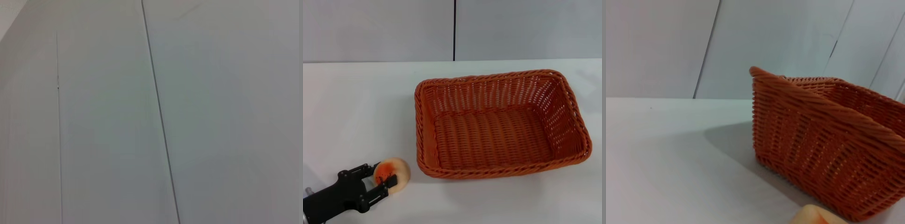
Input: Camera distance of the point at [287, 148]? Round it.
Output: The point at [287, 148] sits about 0.33m away.
